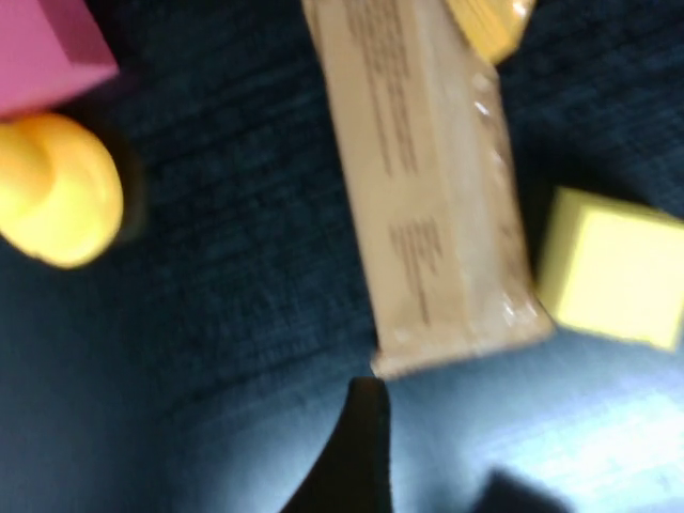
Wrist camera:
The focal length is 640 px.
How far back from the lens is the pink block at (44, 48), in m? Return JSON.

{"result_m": 0.188}

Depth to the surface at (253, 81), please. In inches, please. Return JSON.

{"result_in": 8.4}

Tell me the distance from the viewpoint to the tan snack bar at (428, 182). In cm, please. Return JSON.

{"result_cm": 20.1}

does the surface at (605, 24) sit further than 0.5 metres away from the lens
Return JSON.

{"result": false}

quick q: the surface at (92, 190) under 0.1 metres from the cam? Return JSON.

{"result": false}

